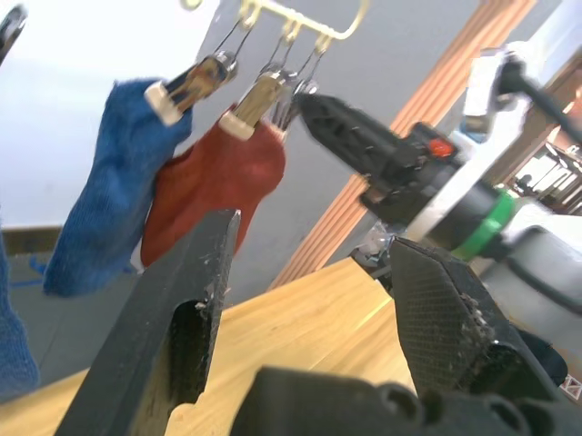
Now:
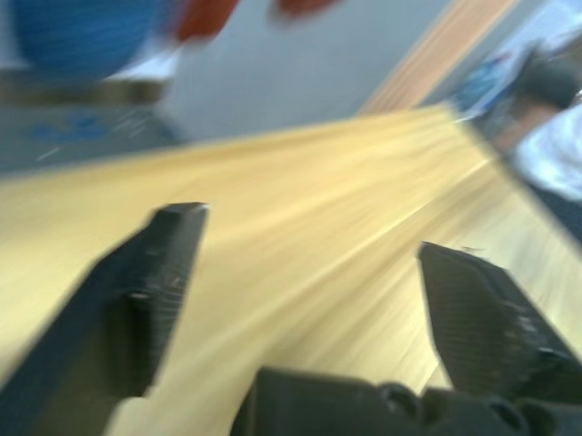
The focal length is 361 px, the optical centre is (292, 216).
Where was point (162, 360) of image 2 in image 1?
on the gripper
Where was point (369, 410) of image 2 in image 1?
on the gripper
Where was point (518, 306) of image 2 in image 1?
on the gripper
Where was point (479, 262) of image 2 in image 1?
on the gripper
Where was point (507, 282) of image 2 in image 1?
on the gripper
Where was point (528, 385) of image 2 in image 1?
on the gripper
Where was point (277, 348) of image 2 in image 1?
out of view
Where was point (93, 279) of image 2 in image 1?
on the gripper
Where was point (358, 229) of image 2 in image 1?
hidden
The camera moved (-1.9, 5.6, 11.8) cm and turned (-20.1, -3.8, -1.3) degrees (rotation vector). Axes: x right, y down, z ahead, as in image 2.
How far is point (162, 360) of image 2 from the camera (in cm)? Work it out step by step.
In image 1: it moves with the camera, so can't triangulate
Estimated depth ~ 7.3 cm
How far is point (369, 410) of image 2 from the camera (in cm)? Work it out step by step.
In image 1: it moves with the camera, so can't triangulate
Estimated depth ~ 5.3 cm
